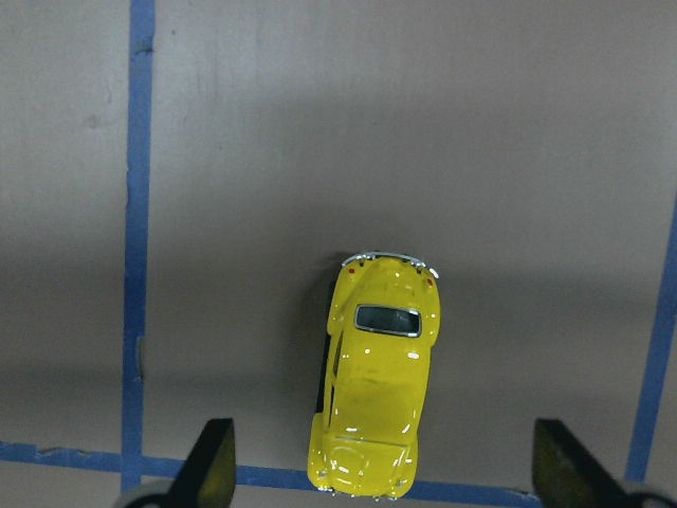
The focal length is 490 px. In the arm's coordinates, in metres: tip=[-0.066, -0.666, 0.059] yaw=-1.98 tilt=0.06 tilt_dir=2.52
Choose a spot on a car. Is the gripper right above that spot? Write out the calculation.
Car: pixel (384, 309)
Where the gripper would land: (374, 394)
Offset right in the image: about 0.004 m
Offset up in the image: about 0.032 m
Image right, in the arm's axes = (cos(yaw), sin(yaw)) = (cos(-1.98), sin(-1.98)) = (-0.398, -0.917)
Image up, in the arm's axes = (-sin(yaw), cos(yaw)) = (0.917, -0.398)
Move = offset right * image right + offset up * image up = 0.004 * (-0.398, -0.917) + 0.032 * (0.917, -0.398) = (0.028, -0.016) m
Goal = tip + move = (-0.066, -0.666) + (0.028, -0.016) = (-0.038, -0.682) m
Distance to move = sqrt(0.028^2 + (-0.016)^2) = 0.032 m
Lined up (within 0.02 m)? 0.032 >= 0.02, so no
